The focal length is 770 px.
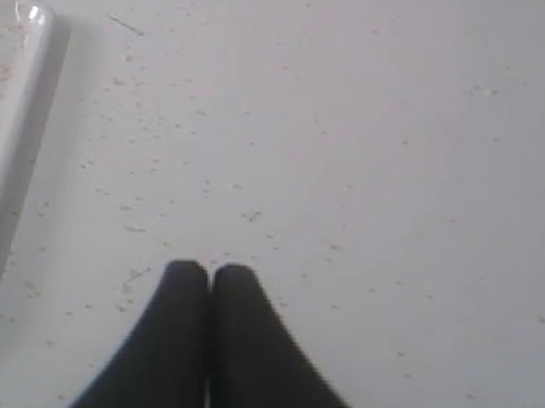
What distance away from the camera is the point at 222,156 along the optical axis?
1.283 ft

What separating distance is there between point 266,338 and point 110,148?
0.308 m

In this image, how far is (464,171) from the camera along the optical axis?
0.396m

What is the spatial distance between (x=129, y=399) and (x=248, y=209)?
11.26 inches

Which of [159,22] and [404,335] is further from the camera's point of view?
[159,22]

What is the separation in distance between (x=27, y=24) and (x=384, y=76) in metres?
0.219

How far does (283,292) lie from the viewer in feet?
1.096

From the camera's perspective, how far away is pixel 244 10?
0.494m

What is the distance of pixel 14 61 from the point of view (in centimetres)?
43.4

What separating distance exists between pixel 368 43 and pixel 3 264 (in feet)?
0.843

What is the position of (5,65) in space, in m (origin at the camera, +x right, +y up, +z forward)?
(-0.153, 0.079, 0.430)

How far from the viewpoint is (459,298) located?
0.339 m

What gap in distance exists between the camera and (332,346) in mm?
317

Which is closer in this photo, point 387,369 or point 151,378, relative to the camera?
point 151,378

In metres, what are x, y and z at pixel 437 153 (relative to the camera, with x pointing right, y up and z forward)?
(0.083, 0.026, 0.404)

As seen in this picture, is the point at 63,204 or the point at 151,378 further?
the point at 63,204

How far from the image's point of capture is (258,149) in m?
0.397

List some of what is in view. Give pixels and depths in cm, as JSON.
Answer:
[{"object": "white tray", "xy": [11, 138], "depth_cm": 38.4}]
